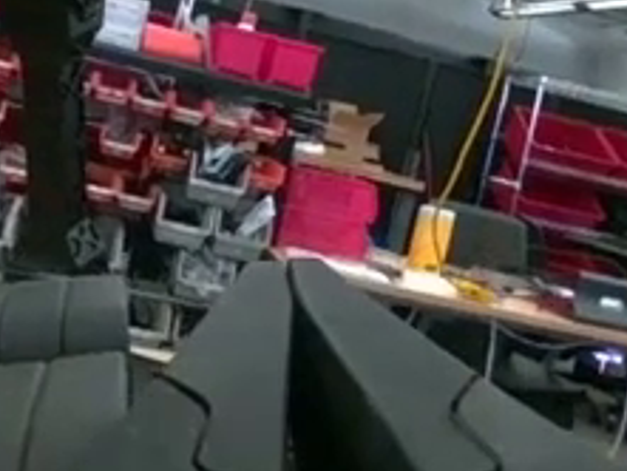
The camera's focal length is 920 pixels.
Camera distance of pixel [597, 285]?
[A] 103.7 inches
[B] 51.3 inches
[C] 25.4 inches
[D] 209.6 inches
A
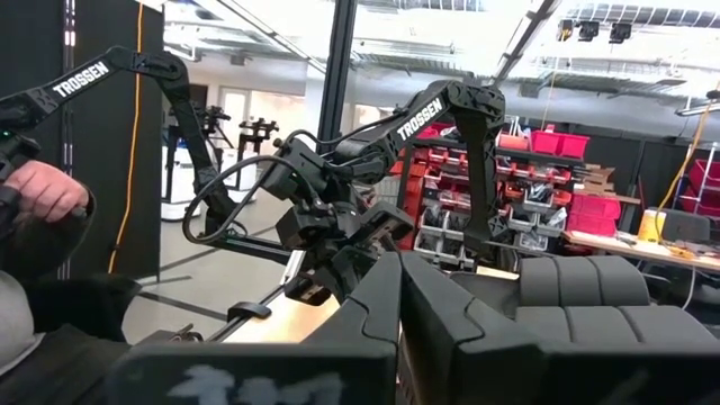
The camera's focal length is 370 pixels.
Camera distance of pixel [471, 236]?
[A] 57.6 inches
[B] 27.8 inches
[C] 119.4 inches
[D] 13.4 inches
B
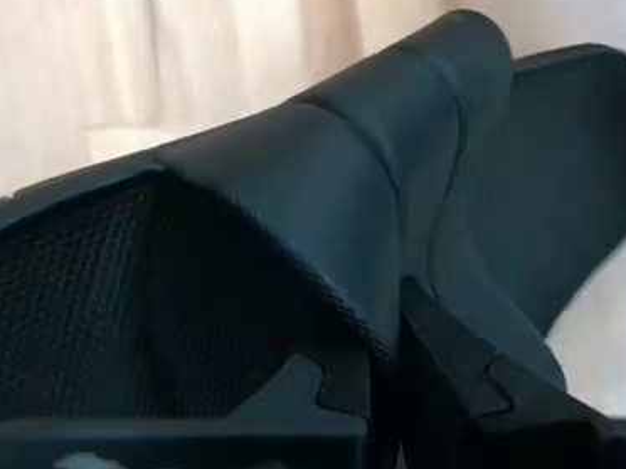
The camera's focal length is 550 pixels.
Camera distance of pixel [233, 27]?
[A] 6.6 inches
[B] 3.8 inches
A
